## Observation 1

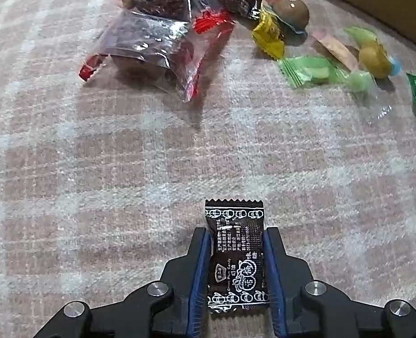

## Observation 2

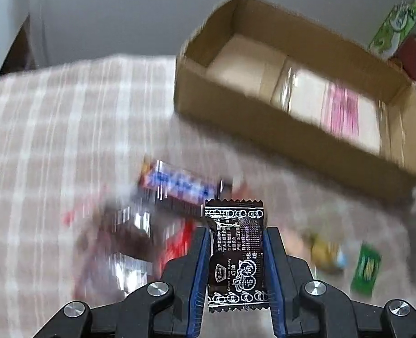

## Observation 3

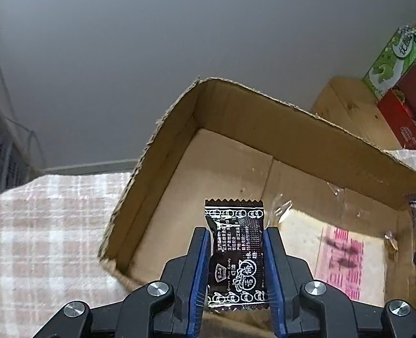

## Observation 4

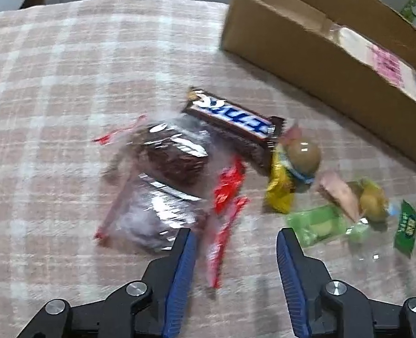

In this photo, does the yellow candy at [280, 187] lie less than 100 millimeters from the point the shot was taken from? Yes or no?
No.

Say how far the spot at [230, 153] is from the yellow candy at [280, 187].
39 millimeters.

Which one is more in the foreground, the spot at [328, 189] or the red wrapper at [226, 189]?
The red wrapper at [226, 189].

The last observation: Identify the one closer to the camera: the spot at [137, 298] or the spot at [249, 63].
The spot at [137, 298].

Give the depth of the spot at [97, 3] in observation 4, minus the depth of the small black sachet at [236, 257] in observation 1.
112 millimeters.

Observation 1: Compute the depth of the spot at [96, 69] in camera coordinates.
150 millimeters.

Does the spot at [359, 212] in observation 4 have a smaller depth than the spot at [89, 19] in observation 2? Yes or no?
Yes.

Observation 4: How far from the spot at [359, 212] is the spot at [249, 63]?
157 millimeters.

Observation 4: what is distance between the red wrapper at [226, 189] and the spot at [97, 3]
229 millimeters.

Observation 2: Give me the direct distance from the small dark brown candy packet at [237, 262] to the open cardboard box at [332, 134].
136 millimeters.

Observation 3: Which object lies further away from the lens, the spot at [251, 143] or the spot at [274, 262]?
The spot at [251, 143].

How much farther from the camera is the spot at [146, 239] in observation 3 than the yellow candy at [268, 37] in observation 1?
43 millimeters.

